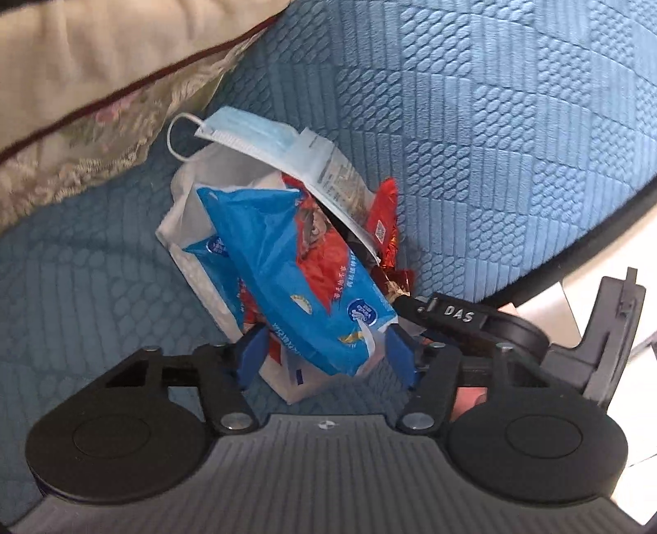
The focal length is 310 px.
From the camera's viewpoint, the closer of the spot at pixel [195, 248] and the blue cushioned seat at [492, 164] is the spot at pixel [195, 248].
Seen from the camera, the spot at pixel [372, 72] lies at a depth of 22.5 cm.
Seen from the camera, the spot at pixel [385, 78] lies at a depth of 22.6 cm.
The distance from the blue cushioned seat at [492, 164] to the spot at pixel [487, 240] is 8.0 cm.
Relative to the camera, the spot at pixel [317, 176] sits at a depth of 22.0 cm.
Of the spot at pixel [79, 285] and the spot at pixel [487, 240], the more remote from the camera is the spot at pixel [487, 240].
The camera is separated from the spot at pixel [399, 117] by 24.5 cm.
